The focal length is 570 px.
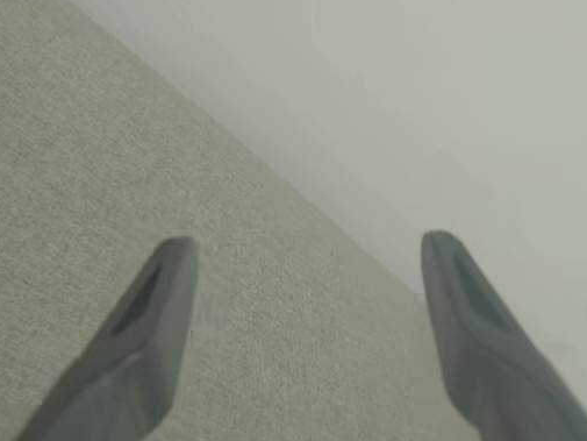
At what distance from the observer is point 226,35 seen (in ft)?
1.844

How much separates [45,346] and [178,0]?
0.416 m

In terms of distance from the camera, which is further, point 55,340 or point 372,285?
point 372,285

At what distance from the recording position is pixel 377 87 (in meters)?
0.598

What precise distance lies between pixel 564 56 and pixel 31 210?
21.43 inches

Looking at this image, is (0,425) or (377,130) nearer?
(0,425)

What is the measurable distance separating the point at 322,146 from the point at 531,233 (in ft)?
1.018

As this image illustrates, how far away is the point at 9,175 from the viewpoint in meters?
0.245

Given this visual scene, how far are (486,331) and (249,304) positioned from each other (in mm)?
243

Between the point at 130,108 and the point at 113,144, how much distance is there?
4.8cm

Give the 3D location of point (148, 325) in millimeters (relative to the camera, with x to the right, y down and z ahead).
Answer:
(-21, 15, 83)

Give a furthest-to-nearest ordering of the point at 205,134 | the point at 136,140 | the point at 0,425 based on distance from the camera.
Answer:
the point at 205,134 → the point at 136,140 → the point at 0,425

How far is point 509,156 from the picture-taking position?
65.3 centimetres

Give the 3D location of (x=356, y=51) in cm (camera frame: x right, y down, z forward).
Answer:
(6.3, -17.2, 57.3)

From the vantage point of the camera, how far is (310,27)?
556 mm

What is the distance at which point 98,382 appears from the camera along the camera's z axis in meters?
0.075

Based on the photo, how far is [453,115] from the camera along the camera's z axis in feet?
2.030

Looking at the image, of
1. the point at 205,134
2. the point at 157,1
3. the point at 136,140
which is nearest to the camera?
the point at 136,140

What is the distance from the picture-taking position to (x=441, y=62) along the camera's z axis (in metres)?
0.580

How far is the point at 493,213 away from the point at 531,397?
67.3 cm

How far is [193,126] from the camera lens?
40.7 cm

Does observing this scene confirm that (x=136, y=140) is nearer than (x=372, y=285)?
Yes

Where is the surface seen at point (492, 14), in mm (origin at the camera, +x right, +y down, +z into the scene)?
(197, -206, 550)
